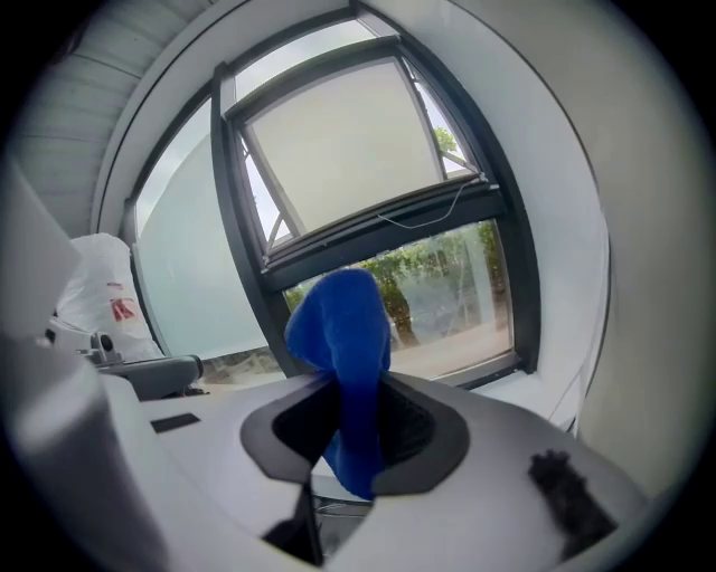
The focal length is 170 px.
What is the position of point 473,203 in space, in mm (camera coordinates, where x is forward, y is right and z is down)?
(418, 340, -246)

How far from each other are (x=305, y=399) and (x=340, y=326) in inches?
1.68

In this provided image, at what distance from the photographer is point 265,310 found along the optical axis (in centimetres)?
54.4

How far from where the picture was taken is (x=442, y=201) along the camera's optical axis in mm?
420

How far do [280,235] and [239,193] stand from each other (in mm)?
242

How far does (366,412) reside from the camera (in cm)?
8.2

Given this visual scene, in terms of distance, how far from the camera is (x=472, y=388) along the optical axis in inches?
20.69

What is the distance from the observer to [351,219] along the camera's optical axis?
473mm

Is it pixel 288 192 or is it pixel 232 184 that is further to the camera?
pixel 288 192

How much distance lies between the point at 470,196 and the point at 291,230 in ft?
2.510

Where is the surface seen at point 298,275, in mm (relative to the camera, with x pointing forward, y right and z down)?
(547, -208, -36)

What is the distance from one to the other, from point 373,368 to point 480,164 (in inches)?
24.32

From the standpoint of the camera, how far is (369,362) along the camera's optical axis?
0.087 metres

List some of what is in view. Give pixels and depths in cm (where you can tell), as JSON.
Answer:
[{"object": "glass", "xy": [448, 296]}, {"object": "cloth", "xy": [342, 325], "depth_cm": 9.5}]

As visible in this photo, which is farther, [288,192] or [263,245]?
[288,192]

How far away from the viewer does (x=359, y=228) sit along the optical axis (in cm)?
46.7

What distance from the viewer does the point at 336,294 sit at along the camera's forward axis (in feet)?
0.331

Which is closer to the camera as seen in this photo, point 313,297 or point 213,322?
point 313,297
